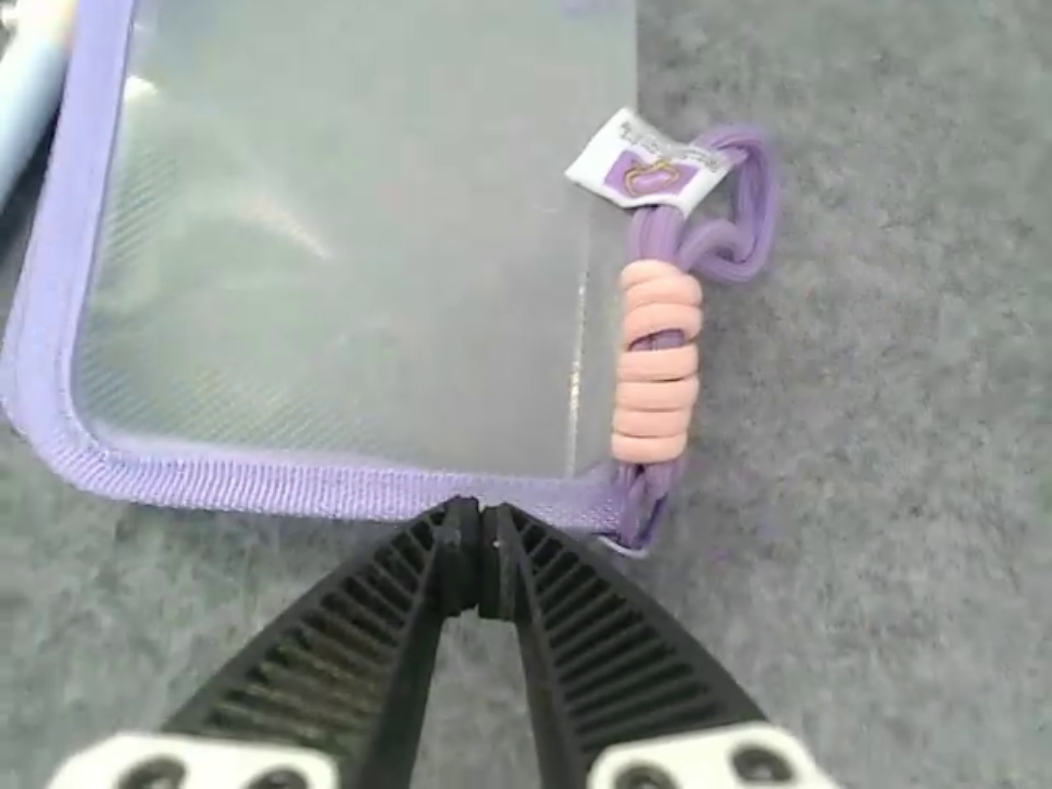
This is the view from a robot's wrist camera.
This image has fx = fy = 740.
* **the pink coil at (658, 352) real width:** 0.7 in.
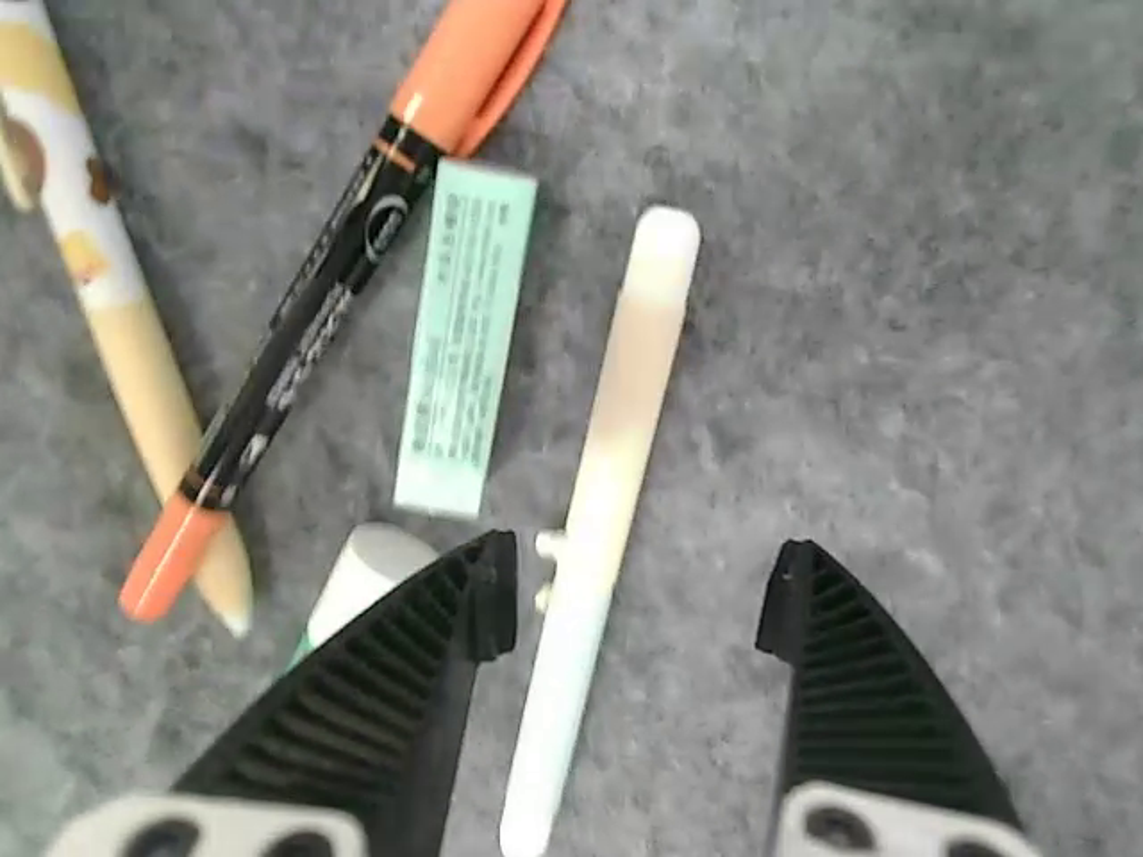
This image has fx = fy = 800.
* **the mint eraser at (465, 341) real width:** 0.6 in.
